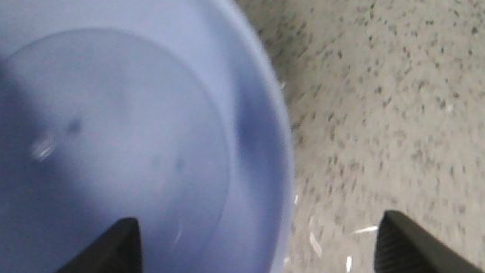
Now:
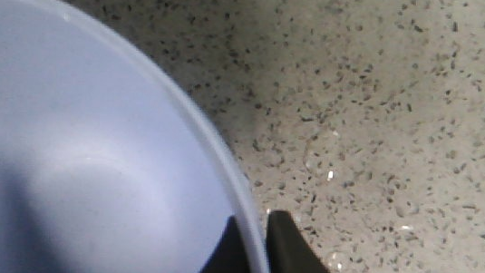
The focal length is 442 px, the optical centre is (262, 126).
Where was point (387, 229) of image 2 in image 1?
[333, 159]
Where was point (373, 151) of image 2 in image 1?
[314, 94]
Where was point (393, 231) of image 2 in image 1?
[338, 161]
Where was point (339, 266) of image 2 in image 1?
[295, 196]
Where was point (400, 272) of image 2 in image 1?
[348, 195]
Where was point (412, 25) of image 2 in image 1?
out of view
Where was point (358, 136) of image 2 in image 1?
[300, 83]
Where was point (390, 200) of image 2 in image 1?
[332, 135]
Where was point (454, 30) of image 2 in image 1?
out of view
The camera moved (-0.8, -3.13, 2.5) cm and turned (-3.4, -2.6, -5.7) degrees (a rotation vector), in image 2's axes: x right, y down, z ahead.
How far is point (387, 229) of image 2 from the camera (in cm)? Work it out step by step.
Same point in image 1: (333, 159)
Lens distortion: small
Corrected for the turn = (333, 159) rotated by (3.4, 2.6, 5.7) degrees = (351, 141)
Parallax in y = 141 - 229 = -88 px
Pixels from centre = 141 - 126 = 15 px
Depth = (focal length * move down - pixels from centre * move ahead) / parallax = (442 * (-3.13) - 15 * 2.5) / (-88) = (-1383.46 - 37.5) / (-88) = -1420.96 / (-88) = 16.1 cm
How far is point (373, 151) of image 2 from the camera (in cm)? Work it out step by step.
Same point in image 1: (314, 94)
Lens distortion: small
Corrected for the turn = (314, 94) rotated by (3.4, 2.6, 5.7) degrees = (339, 74)
Parallax in y = 74 - 151 = -77 px
Pixels from centre = 74 - 126 = -52 px
Depth = (focal length * move down - pixels from centre * move ahead) / parallax = (442 * (-3.13) - (-52) * 2.5) / (-77) = (-1383.46 - (-130)) / (-77) = -1253.46 / (-77) = 16.3 cm
